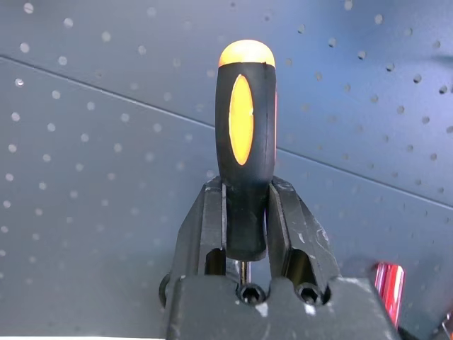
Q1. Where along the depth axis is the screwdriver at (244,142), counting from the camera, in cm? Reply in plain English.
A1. The screwdriver at (244,142) has a depth from the camera of 10.6 cm.

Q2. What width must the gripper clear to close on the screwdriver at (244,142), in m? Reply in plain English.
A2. In reality, the screwdriver at (244,142) is 0.023 m wide.

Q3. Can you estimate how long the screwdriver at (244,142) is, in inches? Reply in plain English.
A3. The overall length of the screwdriver at (244,142) works out to 3.5 in.

